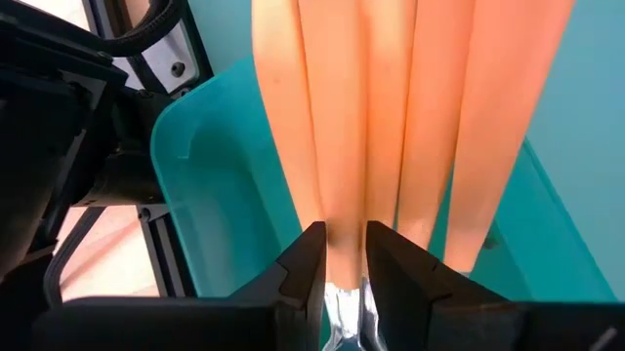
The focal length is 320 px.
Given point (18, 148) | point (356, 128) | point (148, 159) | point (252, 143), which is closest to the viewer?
point (18, 148)

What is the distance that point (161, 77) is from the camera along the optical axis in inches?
7.77

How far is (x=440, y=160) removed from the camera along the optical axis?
0.10m

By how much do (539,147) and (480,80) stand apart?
91 millimetres

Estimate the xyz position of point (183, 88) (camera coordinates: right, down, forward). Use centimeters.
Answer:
(-8.1, -5.6, 19.3)

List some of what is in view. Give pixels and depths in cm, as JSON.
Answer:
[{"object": "teal tray", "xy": [210, 184], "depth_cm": 17.2}]

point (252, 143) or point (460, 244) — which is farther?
point (252, 143)

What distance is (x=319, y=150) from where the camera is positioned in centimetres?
10.2

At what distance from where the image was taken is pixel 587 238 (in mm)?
143

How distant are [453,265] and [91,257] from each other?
262 mm

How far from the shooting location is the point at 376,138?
104 mm

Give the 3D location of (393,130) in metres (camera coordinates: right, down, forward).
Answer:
(0.025, -0.016, 0.102)

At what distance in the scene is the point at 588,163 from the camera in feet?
0.47

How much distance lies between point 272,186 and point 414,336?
140 mm

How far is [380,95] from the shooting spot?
0.322 feet

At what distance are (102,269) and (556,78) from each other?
1.036 feet

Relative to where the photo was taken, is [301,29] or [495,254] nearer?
[301,29]

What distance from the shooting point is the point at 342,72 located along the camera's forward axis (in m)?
0.09
